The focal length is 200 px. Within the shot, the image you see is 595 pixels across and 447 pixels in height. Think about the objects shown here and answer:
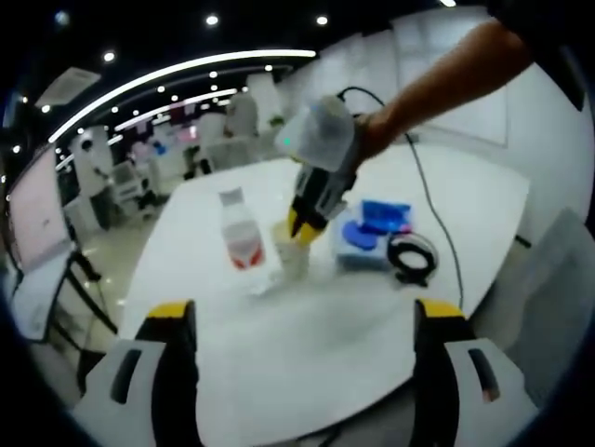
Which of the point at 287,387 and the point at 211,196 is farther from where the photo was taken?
the point at 211,196

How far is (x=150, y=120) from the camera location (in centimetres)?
226.6

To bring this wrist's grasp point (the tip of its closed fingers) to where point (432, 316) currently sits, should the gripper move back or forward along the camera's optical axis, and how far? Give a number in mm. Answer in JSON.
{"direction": "back", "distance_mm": 49}

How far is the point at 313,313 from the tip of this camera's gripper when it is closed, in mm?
168

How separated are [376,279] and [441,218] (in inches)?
12.43

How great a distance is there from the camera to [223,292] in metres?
0.31

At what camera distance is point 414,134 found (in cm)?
222.1

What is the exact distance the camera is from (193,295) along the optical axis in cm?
30.0

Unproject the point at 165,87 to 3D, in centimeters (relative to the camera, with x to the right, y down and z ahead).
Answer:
(-367.0, -352.3, 331.4)

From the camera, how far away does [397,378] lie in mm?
160

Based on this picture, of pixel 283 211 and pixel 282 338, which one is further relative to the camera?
pixel 283 211

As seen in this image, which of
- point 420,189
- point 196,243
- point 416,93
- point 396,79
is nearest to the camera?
point 416,93

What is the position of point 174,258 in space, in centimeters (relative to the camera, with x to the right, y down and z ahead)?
(-31.2, 9.0, 39.5)

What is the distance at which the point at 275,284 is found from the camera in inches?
12.77

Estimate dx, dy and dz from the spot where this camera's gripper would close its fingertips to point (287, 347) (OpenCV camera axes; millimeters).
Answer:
(-19, 116, 96)

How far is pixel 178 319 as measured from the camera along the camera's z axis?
0.06 metres

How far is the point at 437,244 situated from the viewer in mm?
367

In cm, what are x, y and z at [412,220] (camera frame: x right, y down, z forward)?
(28.2, -0.2, 46.1)

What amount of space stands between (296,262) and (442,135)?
2.67m

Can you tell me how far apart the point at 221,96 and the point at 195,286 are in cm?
639.3

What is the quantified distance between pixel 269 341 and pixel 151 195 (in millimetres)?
3202

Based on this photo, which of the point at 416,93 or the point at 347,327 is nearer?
the point at 416,93

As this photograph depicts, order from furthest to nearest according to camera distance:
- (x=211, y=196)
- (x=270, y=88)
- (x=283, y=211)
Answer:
(x=270, y=88), (x=211, y=196), (x=283, y=211)

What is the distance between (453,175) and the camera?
31.08 inches

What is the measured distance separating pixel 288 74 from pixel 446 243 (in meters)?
6.51

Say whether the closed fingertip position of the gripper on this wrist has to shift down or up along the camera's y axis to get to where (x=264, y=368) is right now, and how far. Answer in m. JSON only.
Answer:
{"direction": "down", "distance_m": 0.133}

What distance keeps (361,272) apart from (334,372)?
184mm
